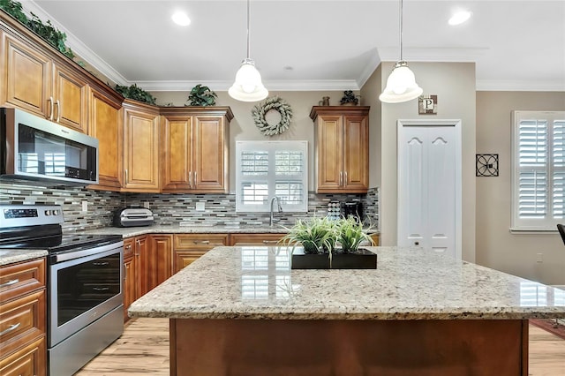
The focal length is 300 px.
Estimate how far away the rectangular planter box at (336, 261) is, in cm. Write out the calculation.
Edge pixels: (291, 258), (377, 258)
Physical size ≈ 40.0 cm
Apparent size = 377 - 291 = 86 px
Distance from the camera = focal length × physical size / apparent size = 300 × 40.0 / 86 = 139.5 cm
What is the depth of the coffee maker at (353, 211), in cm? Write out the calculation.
Edge pixels: (342, 211), (363, 211)
Physical size ≈ 25.8 cm
Apparent size = 363 - 342 = 21 px
Distance from the camera = focal length × physical size / apparent size = 300 × 25.8 / 21 = 368.6 cm
